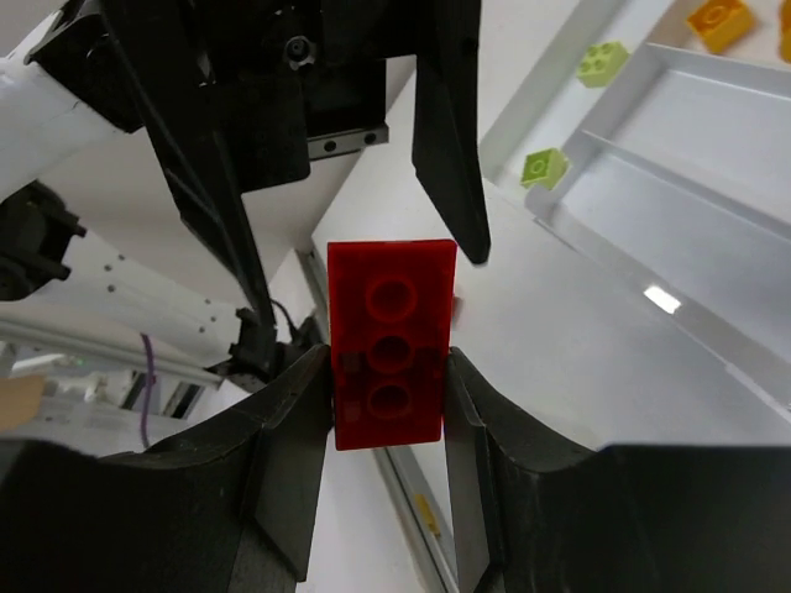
Any idea how wide the red lego is, in cm? Return JSON.
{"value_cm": 3.1}

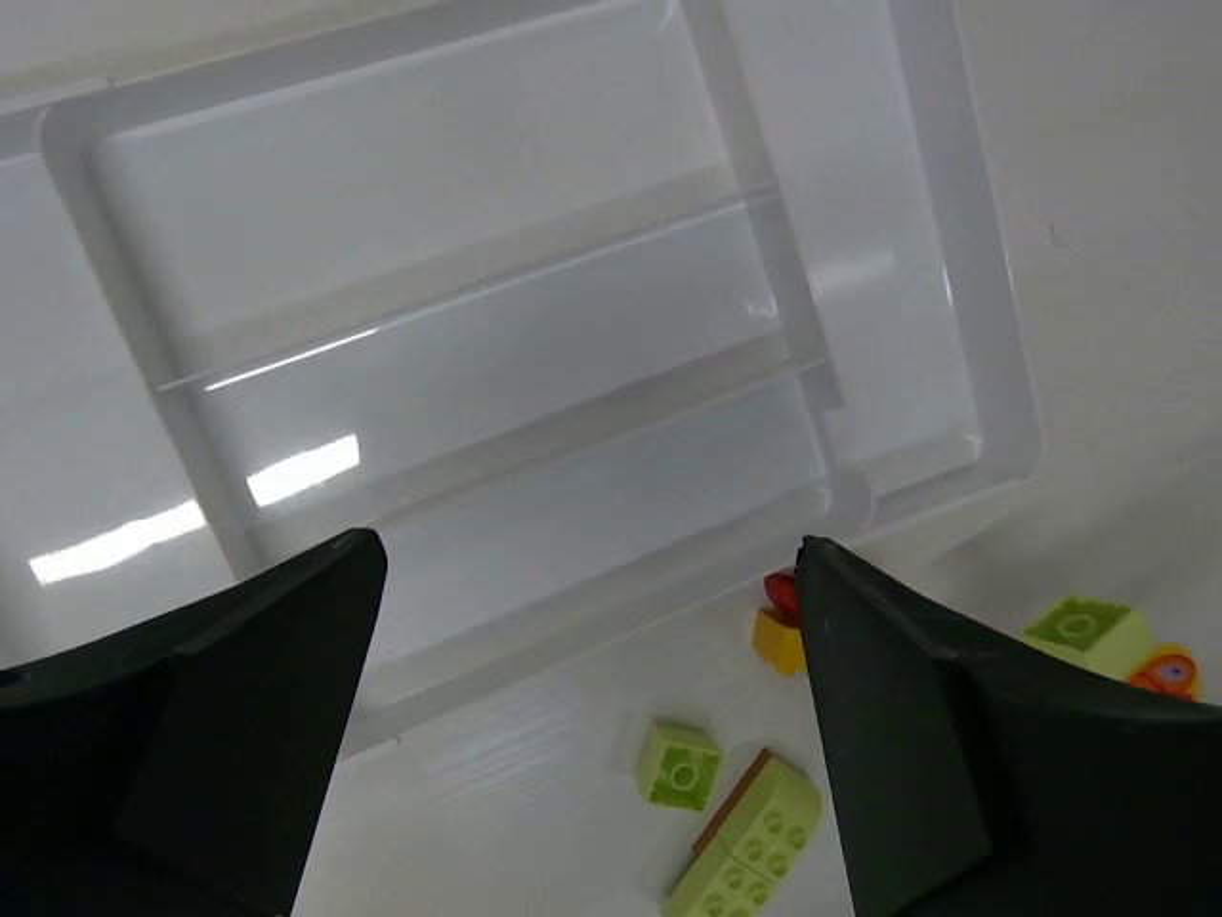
Any idea how wide the green brick located at (770, 826) is, in cm? Return JSON.
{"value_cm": 3.6}

